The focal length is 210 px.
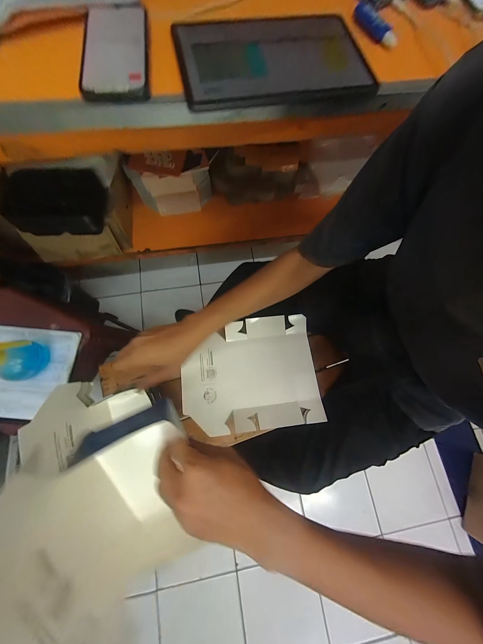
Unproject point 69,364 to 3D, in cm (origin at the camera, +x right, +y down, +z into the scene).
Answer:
(-40.0, 9.9, 49.1)

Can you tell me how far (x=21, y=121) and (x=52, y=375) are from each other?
0.466 metres

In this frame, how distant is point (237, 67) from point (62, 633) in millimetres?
613

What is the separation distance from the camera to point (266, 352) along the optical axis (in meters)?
0.584

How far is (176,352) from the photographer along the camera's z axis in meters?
0.331

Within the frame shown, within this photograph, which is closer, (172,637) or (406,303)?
(406,303)

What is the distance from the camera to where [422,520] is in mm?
922

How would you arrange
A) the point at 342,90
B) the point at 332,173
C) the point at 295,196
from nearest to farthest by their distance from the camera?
the point at 342,90 < the point at 332,173 < the point at 295,196

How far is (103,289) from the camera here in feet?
3.389

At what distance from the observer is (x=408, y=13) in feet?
1.106

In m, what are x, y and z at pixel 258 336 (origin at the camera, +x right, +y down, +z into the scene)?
(0.048, 0.040, 0.581)

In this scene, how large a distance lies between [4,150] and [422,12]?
26.00 inches

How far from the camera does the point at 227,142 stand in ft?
1.024

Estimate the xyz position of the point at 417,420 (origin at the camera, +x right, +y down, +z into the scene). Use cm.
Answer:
(34.7, 19.5, 41.5)

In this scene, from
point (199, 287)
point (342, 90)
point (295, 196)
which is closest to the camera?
point (342, 90)

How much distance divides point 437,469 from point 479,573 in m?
1.191

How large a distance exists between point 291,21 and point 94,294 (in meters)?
1.097

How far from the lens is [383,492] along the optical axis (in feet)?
3.355

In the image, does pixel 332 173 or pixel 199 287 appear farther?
pixel 199 287

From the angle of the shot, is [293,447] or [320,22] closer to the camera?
[320,22]

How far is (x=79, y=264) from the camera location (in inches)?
32.81

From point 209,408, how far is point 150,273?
77.4cm

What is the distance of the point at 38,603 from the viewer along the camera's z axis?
16.2 centimetres
